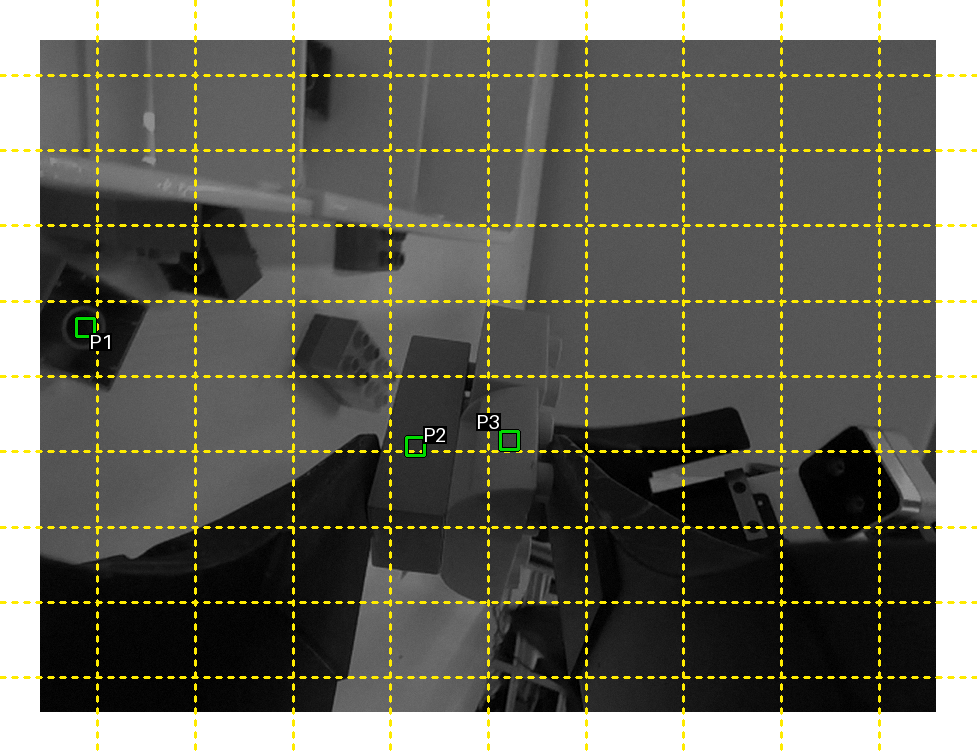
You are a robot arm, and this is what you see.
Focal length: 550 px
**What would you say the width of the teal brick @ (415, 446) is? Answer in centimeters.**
1.9 cm

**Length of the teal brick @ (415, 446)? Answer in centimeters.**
6.8 cm

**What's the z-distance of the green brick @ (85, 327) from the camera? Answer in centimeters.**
16.7 cm

